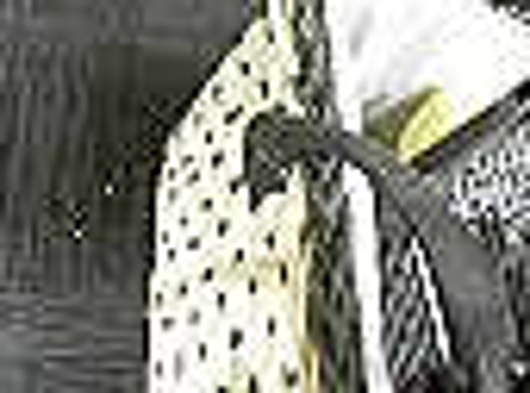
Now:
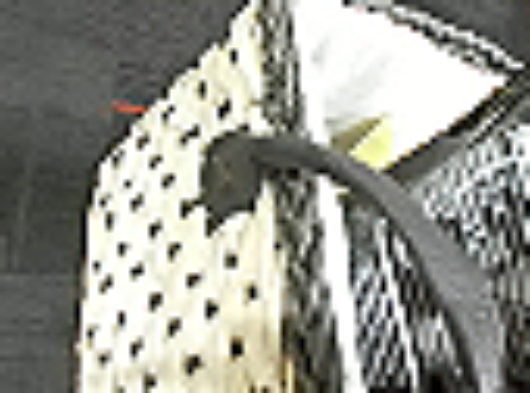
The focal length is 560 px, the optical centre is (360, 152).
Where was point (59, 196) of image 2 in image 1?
hidden
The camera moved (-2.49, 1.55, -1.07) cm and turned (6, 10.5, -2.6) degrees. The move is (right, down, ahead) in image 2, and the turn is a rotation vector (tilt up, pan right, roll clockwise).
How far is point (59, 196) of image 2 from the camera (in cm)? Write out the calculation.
Same point in image 1: hidden, so can't triangulate
Depth by eye ~ 43.3 cm
